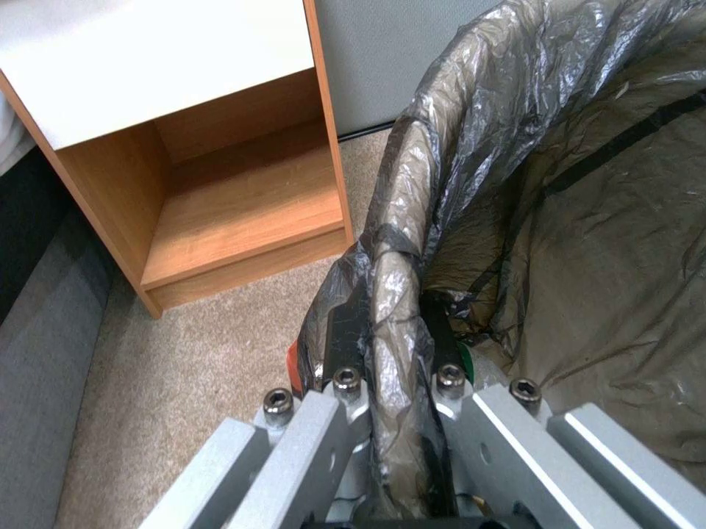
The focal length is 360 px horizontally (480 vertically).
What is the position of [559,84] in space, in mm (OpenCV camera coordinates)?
(79, -52, 137)

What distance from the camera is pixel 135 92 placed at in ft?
1.596

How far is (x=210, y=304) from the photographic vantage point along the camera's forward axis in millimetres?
675

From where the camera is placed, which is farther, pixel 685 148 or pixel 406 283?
pixel 685 148

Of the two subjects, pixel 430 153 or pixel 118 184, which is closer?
pixel 430 153

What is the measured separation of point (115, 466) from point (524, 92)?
62.9 cm

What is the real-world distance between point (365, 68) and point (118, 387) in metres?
0.699

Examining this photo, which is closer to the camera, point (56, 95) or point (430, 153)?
point (430, 153)

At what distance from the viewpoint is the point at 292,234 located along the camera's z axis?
0.653 meters

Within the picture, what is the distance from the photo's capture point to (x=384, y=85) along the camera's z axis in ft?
2.873

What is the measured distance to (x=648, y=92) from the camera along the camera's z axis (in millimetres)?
158

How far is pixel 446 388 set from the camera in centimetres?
9.7

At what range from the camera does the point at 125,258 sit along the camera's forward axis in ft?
2.016

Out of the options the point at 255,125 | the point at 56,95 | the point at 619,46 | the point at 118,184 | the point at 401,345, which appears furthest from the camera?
the point at 255,125

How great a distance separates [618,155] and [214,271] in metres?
0.630

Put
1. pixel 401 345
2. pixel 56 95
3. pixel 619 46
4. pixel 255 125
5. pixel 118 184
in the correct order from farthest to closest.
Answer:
pixel 255 125
pixel 118 184
pixel 56 95
pixel 619 46
pixel 401 345

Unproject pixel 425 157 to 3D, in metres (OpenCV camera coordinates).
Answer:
(0.024, -0.027, 0.121)

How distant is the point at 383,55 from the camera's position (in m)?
0.836

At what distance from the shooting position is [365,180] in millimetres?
821

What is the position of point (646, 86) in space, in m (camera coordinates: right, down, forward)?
(0.128, -0.059, 0.157)

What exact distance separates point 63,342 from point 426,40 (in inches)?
32.38

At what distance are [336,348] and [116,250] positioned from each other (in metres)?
0.621

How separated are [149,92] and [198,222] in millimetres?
256
